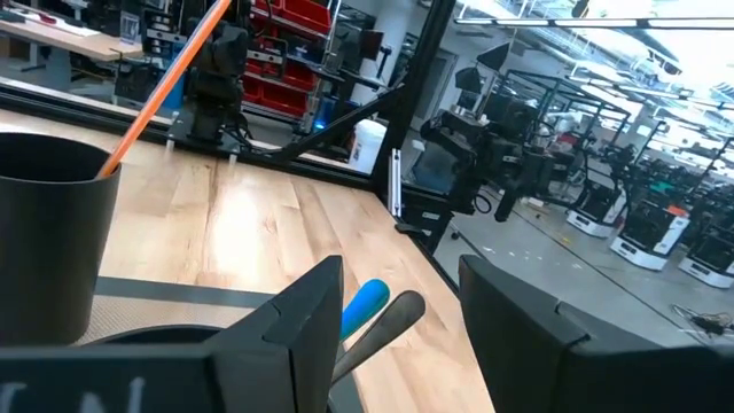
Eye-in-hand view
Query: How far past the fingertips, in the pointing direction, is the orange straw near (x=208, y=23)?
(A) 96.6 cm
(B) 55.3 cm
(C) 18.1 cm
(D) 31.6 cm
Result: (C) 18.1 cm
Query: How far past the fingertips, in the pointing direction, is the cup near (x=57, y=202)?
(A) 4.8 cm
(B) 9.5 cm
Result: (B) 9.5 cm
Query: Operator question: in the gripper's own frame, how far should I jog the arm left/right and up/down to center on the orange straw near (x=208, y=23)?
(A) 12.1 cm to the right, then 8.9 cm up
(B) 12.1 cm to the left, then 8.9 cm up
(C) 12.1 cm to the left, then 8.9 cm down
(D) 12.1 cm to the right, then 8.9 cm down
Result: (B) 12.1 cm to the left, then 8.9 cm up
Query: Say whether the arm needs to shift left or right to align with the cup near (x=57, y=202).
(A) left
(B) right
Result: (A) left
